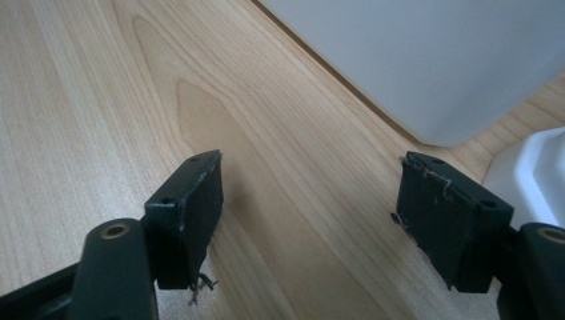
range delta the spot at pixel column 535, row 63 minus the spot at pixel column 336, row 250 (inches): -1
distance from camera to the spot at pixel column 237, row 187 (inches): 4
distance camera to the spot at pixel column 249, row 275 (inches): 4
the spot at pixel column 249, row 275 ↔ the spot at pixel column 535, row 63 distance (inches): 4
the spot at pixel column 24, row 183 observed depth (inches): 4
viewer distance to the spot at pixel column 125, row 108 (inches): 5
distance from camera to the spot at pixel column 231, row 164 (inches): 5
